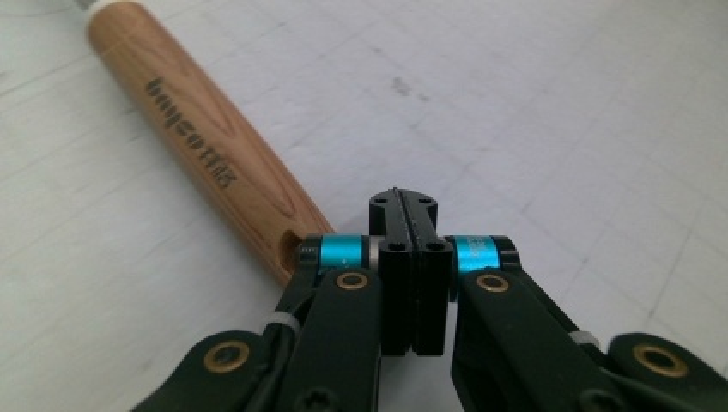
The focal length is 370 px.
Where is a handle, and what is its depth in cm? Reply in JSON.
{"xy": [241, 175], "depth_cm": 10.5}
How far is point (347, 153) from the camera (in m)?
0.129
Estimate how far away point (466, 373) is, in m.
0.068
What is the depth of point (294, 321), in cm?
6.1
